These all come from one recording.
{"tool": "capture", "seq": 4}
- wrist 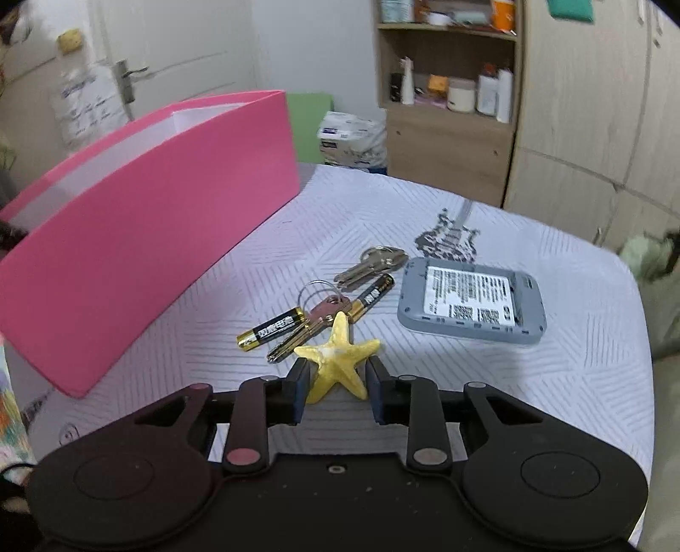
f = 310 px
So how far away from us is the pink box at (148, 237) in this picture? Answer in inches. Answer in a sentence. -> From where the picture was taken, the pink box at (148, 237) is about 7.0 inches away.
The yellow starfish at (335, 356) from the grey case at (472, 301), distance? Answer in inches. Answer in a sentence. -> In the real scene, the yellow starfish at (335, 356) and the grey case at (472, 301) are separated by 4.0 inches, point to point.
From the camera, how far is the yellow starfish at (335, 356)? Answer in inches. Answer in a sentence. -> Measured from the camera, the yellow starfish at (335, 356) is 5.5 inches away.
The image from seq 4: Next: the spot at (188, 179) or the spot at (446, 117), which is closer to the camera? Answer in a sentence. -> For the spot at (188, 179) versus the spot at (446, 117), closer to the camera is the spot at (188, 179).
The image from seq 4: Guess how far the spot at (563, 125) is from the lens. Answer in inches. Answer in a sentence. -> Relative to the camera, the spot at (563, 125) sits at a depth of 25.2 inches.
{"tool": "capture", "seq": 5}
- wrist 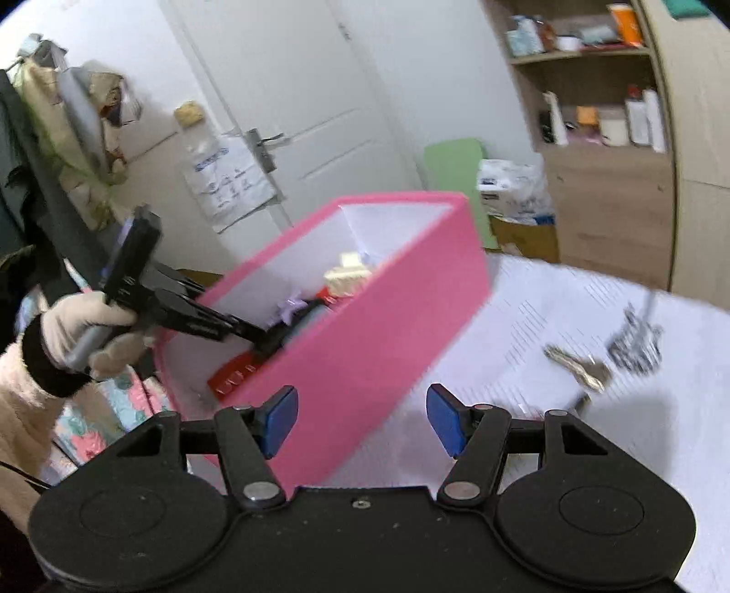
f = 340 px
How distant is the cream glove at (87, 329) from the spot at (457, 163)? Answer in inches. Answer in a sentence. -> The distance of the spot at (457, 163) from the cream glove at (87, 329) is about 64.9 inches.
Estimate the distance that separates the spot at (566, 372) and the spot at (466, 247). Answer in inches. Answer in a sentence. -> Taking depth into account, the spot at (566, 372) and the spot at (466, 247) are 5.4 inches apart.
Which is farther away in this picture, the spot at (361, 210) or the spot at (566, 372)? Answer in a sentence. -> For the spot at (361, 210) versus the spot at (566, 372), the deeper object is the spot at (361, 210).
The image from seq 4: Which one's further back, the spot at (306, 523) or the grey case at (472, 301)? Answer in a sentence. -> In terms of distance to the camera, between the spot at (306, 523) and the grey case at (472, 301) the larger belongs to the grey case at (472, 301).
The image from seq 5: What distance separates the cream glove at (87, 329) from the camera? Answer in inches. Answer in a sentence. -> The cream glove at (87, 329) sits 10.2 inches from the camera.
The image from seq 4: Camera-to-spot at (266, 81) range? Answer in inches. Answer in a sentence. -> The depth of the spot at (266, 81) is 56.8 inches.
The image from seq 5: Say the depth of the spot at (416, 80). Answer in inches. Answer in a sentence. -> The depth of the spot at (416, 80) is 52.2 inches.
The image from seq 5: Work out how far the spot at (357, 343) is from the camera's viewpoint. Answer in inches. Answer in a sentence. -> The spot at (357, 343) has a depth from the camera of 8.9 inches.
